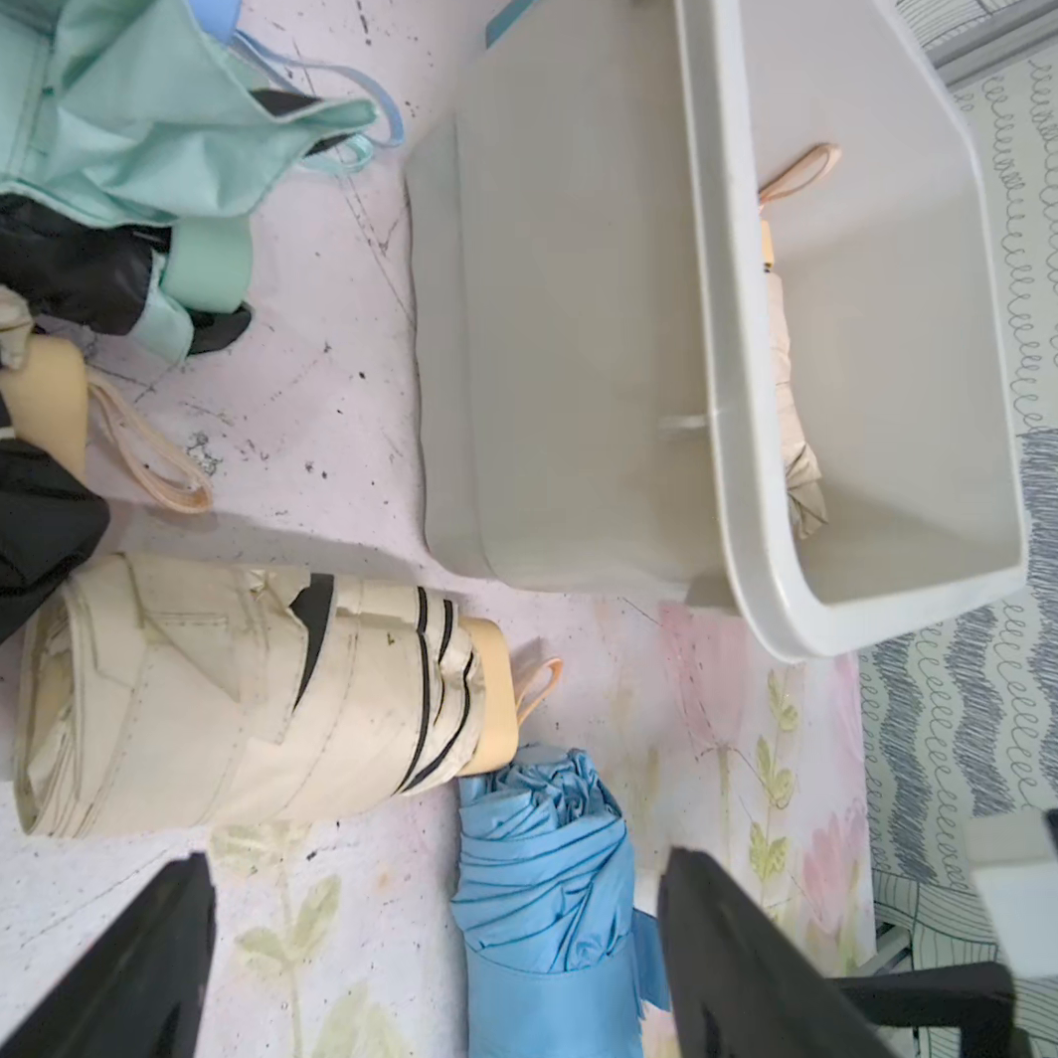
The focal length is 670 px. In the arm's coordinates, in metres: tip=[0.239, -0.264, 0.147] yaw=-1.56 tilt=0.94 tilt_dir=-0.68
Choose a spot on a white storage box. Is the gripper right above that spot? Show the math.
White storage box: at (700, 53)
Going straight down, the gripper lands at: (188, 798)
Offset right in the picture ~ 0.062 m
Offset up in the picture ~ 0.156 m
Picture right, in the arm's axes = (cos(yaw), sin(yaw)) = (cos(-1.56), sin(-1.56)) = (0.011, -1.000)
Picture up, in the arm's axes = (-sin(yaw), cos(yaw)) = (1.000, 0.011)
Move = offset right * picture right + offset up * picture up = 0.062 * (0.011, -1.000) + 0.156 * (1.000, 0.011) = (0.157, -0.060) m
Goal = tip + move = (0.239, -0.264) + (0.157, -0.060) = (0.396, -0.324) m
Distance to move = sqrt(0.157**2 + (-0.060)**2) = 0.168 m
Lined up (within 0.02 m)? 0.168 >= 0.02, so no
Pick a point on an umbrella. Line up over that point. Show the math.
Umbrella: at (561, 948)
Going straight down, the gripper lands at: (188, 798)
Offset right in the picture ~ 0.129 m
Offset up in the picture ~ -0.059 m
Picture right, in the arm's axes = (cos(yaw), sin(yaw)) = (cos(-1.56), sin(-1.56)) = (0.011, -1.000)
Picture up, in the arm's axes = (-sin(yaw), cos(yaw)) = (1.000, 0.011)
Move = offset right * picture right + offset up * picture up = 0.129 * (0.011, -1.000) + (-0.059) * (1.000, 0.011) = (-0.058, -0.130) m
Goal = tip + move = (0.239, -0.264) + (-0.058, -0.130) = (0.181, -0.394) m
Distance to move = sqrt((-0.058)**2 + (-0.130)**2) = 0.142 m
Already lined up (within 0.02 m)? 0.142 >= 0.02, so no
